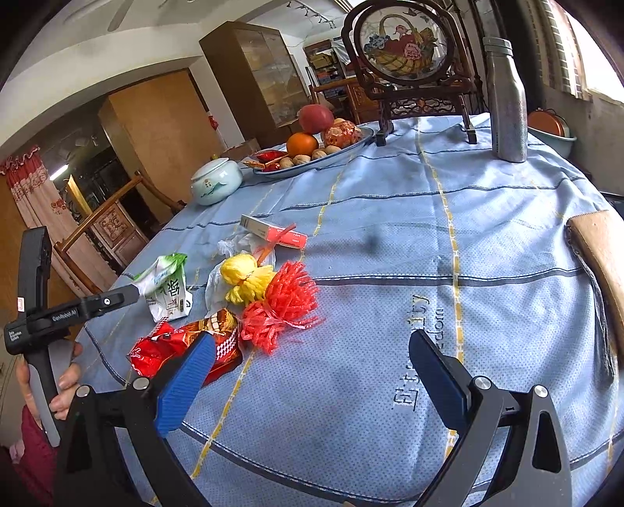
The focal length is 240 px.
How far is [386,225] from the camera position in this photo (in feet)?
0.811

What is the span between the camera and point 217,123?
219.4cm

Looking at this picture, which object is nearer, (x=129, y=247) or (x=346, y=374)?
(x=346, y=374)

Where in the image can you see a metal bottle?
(506,101)

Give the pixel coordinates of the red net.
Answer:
(284, 307)

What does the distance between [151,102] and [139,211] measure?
1716 mm

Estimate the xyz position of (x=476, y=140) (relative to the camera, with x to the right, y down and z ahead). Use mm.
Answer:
(325, -250, 350)

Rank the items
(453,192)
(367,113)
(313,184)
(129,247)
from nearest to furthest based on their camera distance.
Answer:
1. (453,192)
2. (313,184)
3. (129,247)
4. (367,113)

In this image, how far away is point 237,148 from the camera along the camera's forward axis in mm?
2122

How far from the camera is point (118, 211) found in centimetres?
76.9

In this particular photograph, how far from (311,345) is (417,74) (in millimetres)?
540

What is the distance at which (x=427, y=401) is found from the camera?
11.5cm

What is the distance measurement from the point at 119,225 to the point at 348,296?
106.3 centimetres

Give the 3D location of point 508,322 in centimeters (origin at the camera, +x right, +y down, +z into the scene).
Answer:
(13.8, 4.0, 12.5)

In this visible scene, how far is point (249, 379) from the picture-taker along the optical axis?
0.550 feet

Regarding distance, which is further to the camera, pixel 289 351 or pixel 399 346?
pixel 289 351

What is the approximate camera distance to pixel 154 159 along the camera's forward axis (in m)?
1.620

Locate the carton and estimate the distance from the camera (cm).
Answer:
[165, 288], 22.8 cm

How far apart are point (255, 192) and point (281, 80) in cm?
272.3

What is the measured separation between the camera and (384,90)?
16.21 inches

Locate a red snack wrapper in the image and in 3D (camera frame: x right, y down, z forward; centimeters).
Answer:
(172, 346), at (-10.9, 6.3, 15.4)

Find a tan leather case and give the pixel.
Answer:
[601,254]
